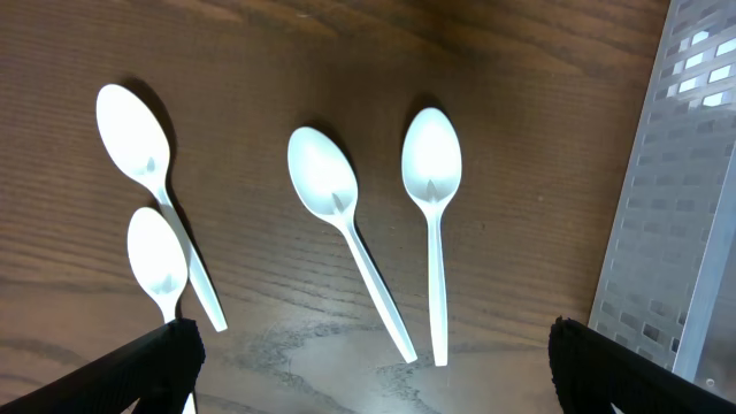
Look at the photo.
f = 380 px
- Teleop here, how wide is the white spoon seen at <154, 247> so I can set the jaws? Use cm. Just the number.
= 3.5
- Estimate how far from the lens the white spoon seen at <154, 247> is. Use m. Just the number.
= 0.236
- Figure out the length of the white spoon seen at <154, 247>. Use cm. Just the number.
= 6.1
